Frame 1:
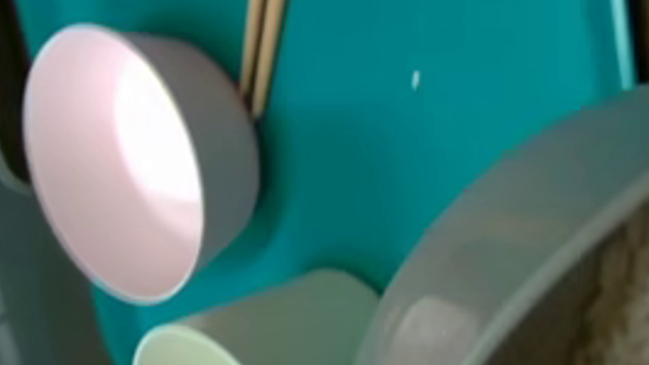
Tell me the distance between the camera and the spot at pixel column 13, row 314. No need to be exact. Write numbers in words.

four hundred thirty-three millimetres

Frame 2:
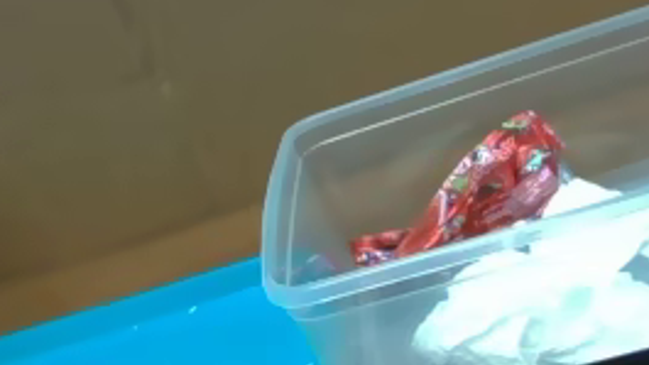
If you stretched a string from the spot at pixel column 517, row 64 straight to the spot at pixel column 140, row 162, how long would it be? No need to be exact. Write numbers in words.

three hundred nineteen millimetres

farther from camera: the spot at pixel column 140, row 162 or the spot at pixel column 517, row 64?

the spot at pixel column 140, row 162

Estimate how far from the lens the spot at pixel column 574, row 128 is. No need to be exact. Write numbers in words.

four hundred fifty-two millimetres

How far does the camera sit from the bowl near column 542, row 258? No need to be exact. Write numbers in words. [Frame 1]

seventy-three millimetres

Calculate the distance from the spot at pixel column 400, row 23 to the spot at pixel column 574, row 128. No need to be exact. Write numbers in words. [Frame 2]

one hundred seventy-four millimetres

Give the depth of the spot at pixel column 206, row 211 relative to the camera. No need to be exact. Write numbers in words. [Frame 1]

three hundred five millimetres

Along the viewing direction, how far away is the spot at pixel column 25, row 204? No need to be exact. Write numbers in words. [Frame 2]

six hundred forty-six millimetres

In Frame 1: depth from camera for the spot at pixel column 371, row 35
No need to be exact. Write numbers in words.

two hundred eighty-eight millimetres

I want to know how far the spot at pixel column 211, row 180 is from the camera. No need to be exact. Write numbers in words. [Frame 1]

three hundred seven millimetres

